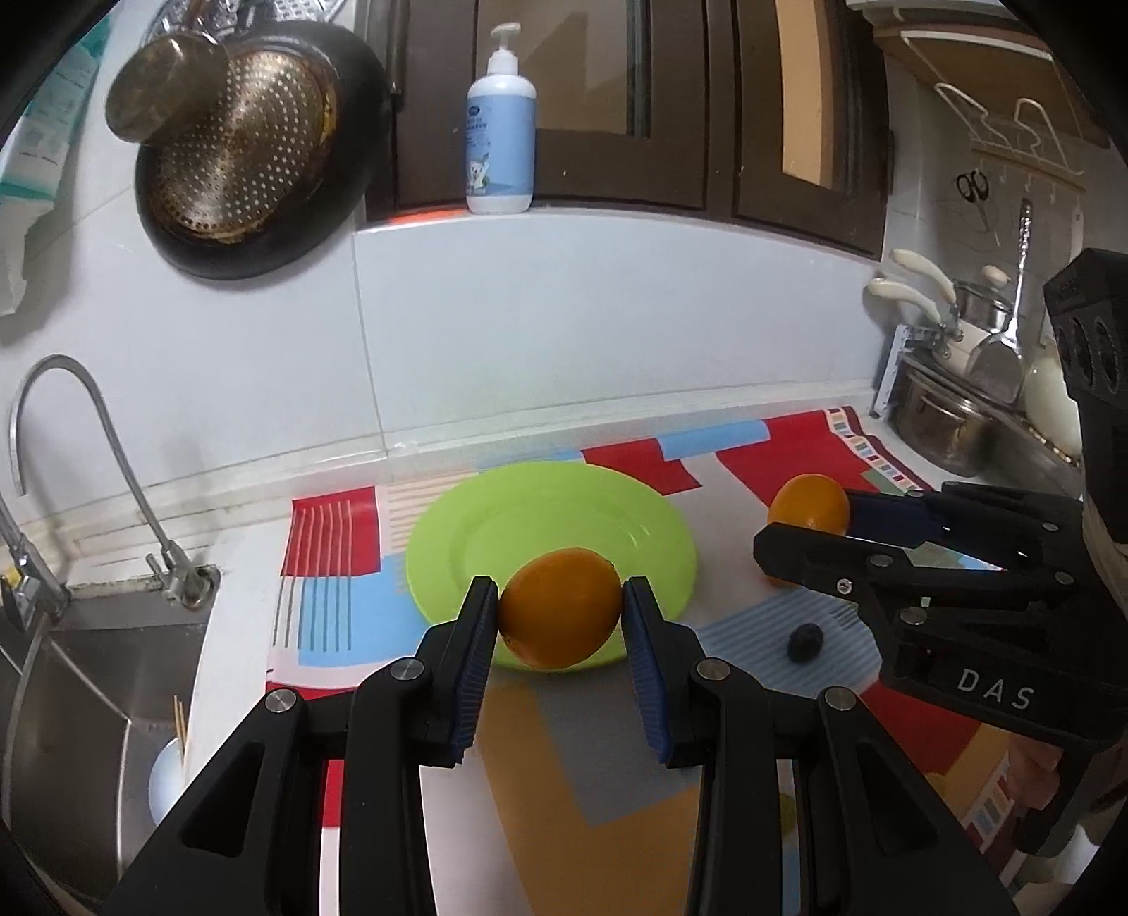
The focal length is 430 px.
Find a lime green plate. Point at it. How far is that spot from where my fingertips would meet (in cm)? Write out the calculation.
Where the fingertips would meet: pixel (558, 590), depth ≈ 13.1 cm
Lime green plate: pixel (565, 508), depth ≈ 37.4 cm
Forward = object depth - fingertip depth = 37.4 - 13.1 = 24.3 cm
Right of the fingertips ≈ 0.5 cm
Down from the fingertips ≈ -0.9 cm
Total distance = √(forward² + right² + down²) = √(24.3² + 0.5² + (-0.9)²) = 24.3 cm
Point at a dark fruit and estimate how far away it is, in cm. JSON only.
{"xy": [806, 642], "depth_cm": 23.9}
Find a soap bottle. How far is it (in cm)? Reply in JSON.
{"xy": [501, 134], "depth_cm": 26.7}
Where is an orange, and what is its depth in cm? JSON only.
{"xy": [561, 608], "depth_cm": 10.5}
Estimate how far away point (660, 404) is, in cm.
45.5
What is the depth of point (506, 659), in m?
0.239
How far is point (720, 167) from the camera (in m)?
0.382
